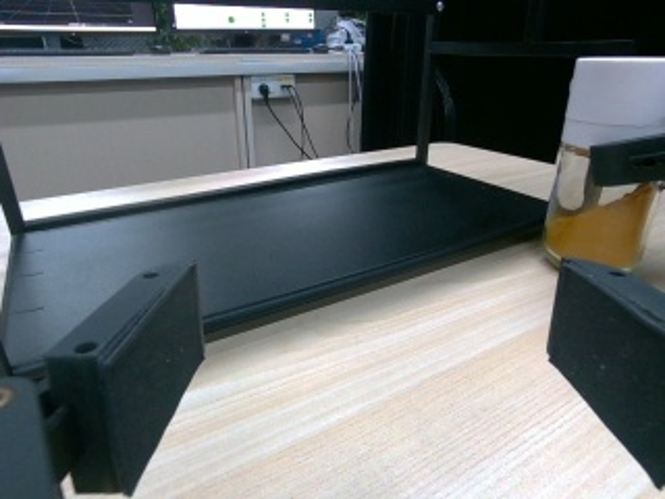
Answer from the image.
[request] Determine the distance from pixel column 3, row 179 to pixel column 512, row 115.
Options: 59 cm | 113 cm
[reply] 113 cm
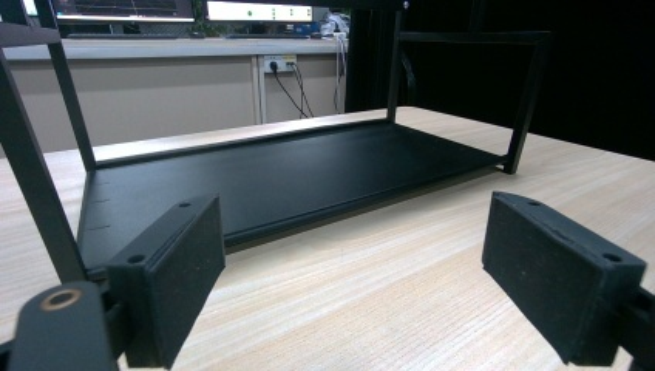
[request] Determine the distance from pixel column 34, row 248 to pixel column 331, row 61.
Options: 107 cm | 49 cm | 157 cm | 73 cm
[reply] 157 cm
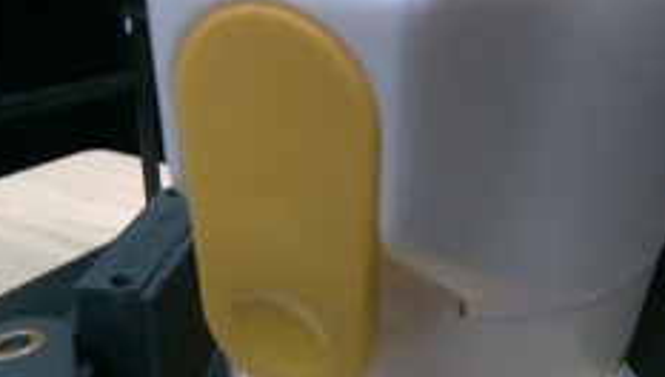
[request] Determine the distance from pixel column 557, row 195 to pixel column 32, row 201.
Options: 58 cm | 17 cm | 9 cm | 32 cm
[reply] 58 cm
